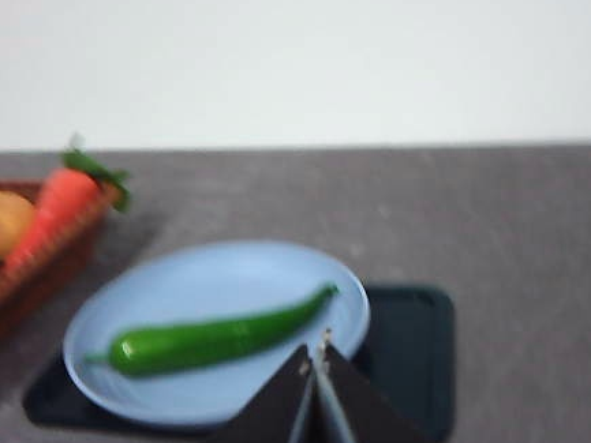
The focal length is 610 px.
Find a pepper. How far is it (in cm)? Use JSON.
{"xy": [142, 352], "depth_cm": 38.3}
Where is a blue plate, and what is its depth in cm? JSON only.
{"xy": [227, 278], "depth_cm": 49.3}
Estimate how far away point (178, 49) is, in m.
0.738
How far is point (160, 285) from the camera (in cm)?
47.7
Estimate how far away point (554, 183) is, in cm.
62.2
